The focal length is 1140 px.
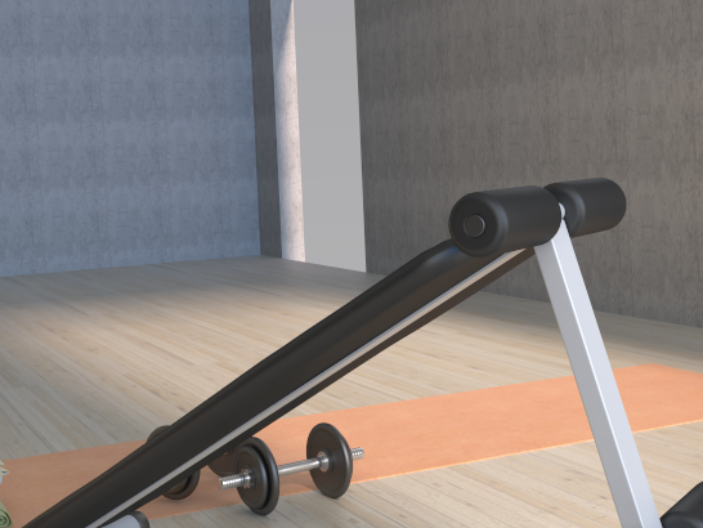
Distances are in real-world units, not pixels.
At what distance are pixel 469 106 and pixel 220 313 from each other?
1787 mm

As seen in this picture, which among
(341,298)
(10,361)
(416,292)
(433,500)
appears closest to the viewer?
(416,292)

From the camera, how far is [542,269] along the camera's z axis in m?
1.57

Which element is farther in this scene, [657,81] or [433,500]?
[657,81]

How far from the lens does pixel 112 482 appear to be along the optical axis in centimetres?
187

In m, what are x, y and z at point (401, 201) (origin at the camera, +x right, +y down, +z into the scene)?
(0.31, -0.39, 7.10)

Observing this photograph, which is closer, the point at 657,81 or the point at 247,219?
the point at 657,81

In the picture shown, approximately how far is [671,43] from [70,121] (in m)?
5.07

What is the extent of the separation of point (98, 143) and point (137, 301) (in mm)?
2492

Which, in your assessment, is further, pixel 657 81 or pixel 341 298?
pixel 341 298

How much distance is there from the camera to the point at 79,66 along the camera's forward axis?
853cm

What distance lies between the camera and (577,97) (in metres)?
5.45

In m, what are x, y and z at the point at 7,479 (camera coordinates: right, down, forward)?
(-0.89, 0.55, 2.95)

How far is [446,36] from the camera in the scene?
6452mm

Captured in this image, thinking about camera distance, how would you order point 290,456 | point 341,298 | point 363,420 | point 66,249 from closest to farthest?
point 290,456 < point 363,420 < point 341,298 < point 66,249

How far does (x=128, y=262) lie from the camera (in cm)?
881

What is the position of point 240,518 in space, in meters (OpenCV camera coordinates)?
(-0.25, 0.57, 2.57)

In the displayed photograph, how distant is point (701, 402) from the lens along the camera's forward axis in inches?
138

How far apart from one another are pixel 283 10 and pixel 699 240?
478 cm

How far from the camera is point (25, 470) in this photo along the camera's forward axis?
303 cm

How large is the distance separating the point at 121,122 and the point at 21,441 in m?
5.64

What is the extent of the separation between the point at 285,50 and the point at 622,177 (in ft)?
13.7

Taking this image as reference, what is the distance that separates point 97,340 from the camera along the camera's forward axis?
5181mm
